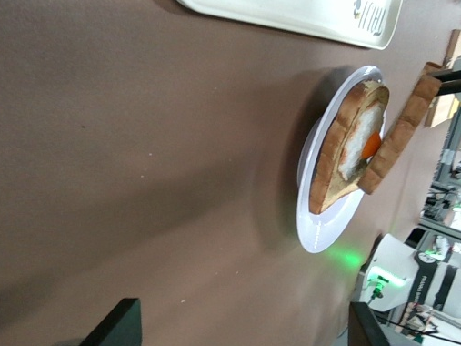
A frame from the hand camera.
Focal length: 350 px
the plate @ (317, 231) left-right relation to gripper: right
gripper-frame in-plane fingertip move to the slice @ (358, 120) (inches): 4.0 to the right, 4.4 up
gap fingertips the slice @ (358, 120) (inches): 9.8
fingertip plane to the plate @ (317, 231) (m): 0.244
